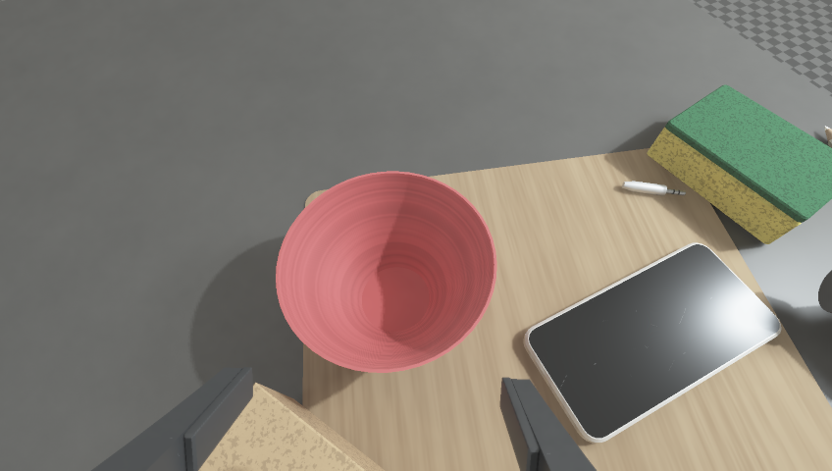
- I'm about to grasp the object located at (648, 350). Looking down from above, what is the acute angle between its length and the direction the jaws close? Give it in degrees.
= 28
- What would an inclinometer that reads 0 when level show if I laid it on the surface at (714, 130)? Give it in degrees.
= 0
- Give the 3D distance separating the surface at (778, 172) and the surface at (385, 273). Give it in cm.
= 26.2
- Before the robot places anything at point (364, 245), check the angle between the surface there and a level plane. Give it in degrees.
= 57
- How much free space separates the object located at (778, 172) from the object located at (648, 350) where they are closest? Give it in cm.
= 3.6
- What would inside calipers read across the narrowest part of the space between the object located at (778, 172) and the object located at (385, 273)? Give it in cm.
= 16.9
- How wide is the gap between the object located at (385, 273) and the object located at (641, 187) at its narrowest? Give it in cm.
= 14.0
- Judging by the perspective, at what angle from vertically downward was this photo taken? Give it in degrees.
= 30
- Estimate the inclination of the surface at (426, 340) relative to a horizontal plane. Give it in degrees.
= 58
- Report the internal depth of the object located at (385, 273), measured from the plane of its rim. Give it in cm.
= 5.8
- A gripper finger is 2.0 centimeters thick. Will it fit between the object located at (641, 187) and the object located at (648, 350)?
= Yes.
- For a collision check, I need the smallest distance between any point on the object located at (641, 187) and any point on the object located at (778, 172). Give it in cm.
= 0.8
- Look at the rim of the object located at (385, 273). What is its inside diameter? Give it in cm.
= 11.2
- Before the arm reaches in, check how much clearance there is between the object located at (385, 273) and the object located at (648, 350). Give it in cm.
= 4.9
